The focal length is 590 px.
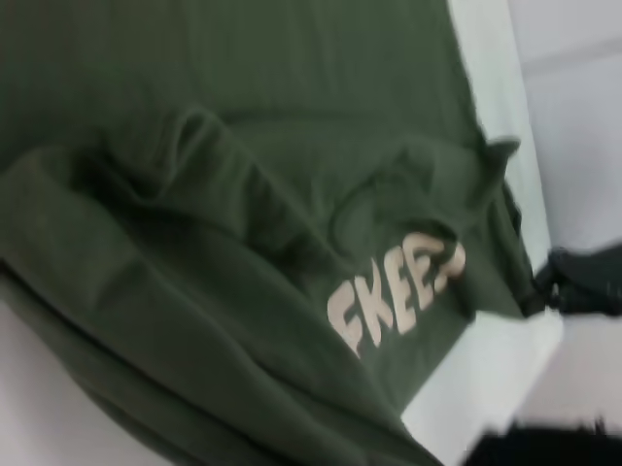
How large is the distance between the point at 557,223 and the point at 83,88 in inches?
29.13

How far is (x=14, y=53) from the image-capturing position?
0.575ft

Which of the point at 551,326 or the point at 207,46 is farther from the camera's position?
the point at 551,326

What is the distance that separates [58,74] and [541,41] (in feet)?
2.412

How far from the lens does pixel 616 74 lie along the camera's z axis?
741mm

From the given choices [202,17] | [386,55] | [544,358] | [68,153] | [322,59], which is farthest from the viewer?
[544,358]

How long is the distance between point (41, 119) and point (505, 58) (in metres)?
0.659

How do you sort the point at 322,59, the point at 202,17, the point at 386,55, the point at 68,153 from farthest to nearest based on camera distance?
the point at 386,55, the point at 322,59, the point at 202,17, the point at 68,153

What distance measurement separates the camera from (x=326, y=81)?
333 millimetres

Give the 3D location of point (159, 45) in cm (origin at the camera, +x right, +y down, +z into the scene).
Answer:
(-5.4, -7.2, 22.5)

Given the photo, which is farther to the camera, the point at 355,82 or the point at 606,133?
the point at 606,133

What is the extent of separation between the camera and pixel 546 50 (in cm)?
77.7

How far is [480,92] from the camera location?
603 mm

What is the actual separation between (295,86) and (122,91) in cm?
11.8

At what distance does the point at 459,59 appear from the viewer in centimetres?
54.7

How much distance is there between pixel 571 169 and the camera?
30.94 inches

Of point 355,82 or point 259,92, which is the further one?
point 355,82

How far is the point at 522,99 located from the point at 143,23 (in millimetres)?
656

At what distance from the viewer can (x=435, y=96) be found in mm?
484

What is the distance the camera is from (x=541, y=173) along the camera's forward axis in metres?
0.803

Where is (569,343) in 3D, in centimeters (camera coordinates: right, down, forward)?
(36.0, 14.6, 81.3)

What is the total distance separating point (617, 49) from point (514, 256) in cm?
33.4

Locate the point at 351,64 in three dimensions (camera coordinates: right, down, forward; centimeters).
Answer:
(2.9, -10.5, 36.2)
